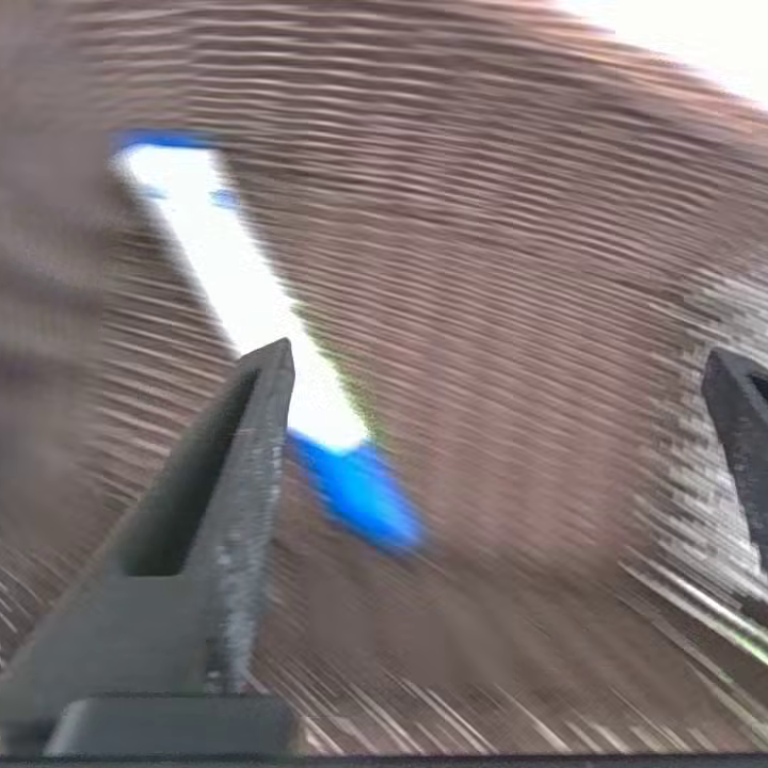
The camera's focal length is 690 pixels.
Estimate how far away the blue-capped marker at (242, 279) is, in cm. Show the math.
Actual span ≈ 17.5 cm
Edges: (152, 132), (407, 550)
Apparent span = √((407 - 152)² + (550 - 132)²) = 490 px
Distance from the camera = focal length · actual span / apparent span = 690 · 17.5 / 490 = 24.6 cm
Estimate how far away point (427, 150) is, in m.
0.24
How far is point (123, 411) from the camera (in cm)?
23.3
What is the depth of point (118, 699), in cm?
5.9
